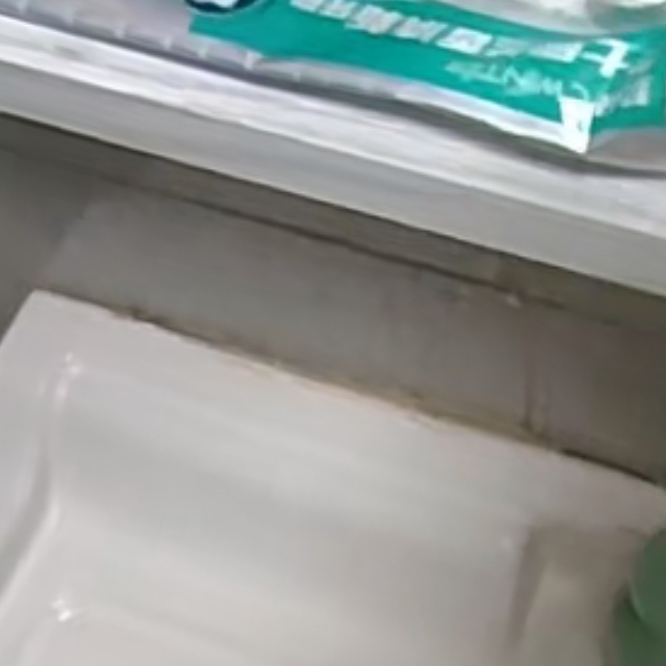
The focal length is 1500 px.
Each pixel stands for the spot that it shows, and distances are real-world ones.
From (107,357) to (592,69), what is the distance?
0.378 m

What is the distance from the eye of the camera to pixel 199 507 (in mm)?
585

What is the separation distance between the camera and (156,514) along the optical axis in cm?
59.1

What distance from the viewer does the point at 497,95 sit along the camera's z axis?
0.237 m

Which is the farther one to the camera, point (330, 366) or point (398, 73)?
point (330, 366)

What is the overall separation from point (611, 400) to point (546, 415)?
37 millimetres

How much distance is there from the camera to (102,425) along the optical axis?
58.9 cm

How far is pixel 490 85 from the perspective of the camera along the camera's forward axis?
0.779 feet

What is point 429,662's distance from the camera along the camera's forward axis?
553 mm

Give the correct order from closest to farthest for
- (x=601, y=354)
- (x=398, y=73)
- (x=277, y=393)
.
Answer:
1. (x=398, y=73)
2. (x=601, y=354)
3. (x=277, y=393)

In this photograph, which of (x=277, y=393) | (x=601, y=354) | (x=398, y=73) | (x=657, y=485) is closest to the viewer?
(x=398, y=73)

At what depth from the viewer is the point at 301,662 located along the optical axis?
56.8 centimetres

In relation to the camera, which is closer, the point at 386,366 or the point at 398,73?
the point at 398,73

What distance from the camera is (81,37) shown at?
0.267 metres

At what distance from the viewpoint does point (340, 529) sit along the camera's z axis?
1.871 ft

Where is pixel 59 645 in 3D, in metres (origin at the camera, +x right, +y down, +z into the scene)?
(-0.104, 0.119, 0.582)

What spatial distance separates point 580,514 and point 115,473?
7.21 inches

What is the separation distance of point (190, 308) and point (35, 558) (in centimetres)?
11.6

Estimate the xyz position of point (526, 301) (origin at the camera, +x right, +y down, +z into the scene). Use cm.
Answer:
(6.2, -1.0, 47.8)

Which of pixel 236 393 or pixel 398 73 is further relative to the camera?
pixel 236 393

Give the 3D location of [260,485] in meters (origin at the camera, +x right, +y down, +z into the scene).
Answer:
(-0.028, 0.059, 0.580)

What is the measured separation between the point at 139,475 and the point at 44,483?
1.57 inches

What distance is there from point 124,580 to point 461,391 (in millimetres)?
154
